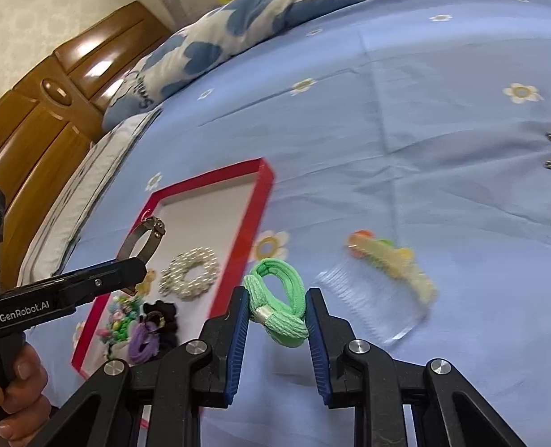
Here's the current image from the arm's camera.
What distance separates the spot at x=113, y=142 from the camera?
71.8 centimetres.
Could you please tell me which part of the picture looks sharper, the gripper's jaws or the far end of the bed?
The gripper's jaws.
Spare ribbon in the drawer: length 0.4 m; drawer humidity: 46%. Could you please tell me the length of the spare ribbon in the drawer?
The spare ribbon in the drawer is 0.4 m long.
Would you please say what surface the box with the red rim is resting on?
A bed with a blue floral sheet.
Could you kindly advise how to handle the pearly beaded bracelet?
Please lift it gently without pulling hard, so that its string doesn't snap.
